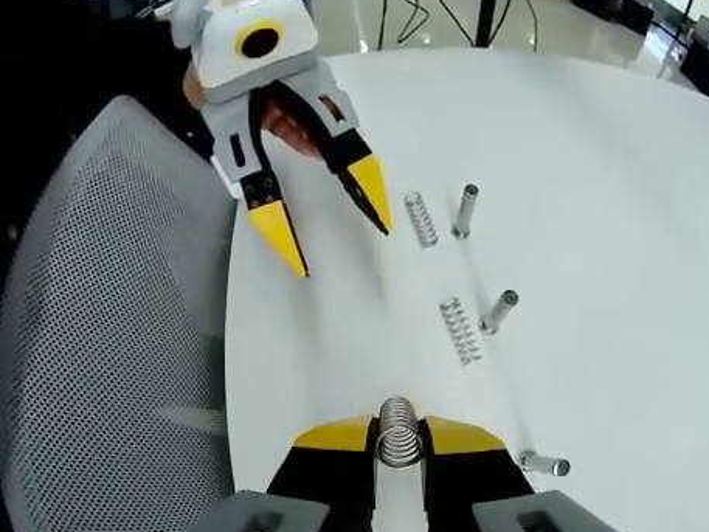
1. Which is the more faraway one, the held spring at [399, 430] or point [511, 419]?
Point [511, 419], it's more distant.
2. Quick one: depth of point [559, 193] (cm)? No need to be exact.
It's about 30 cm away.
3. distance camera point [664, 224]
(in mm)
270 mm from the camera.
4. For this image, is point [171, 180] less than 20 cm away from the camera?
no
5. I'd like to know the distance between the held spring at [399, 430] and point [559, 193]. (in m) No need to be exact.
roughly 0.32 m
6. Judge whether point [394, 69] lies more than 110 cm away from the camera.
no
